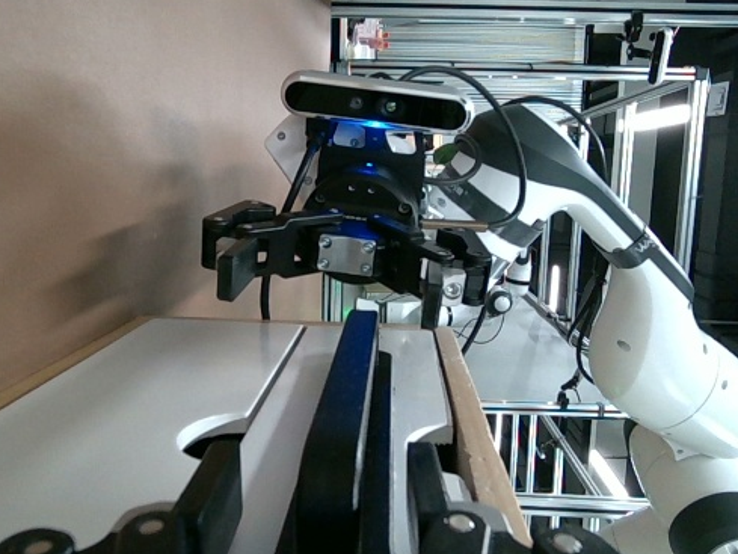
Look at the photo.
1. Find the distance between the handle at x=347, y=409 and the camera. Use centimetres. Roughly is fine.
16 centimetres
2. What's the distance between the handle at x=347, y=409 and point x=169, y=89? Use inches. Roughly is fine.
14 inches
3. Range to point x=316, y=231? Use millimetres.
355 millimetres
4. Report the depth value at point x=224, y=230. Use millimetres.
332 millimetres
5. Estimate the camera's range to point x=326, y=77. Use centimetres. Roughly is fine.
33 centimetres
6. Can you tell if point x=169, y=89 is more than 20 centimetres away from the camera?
yes
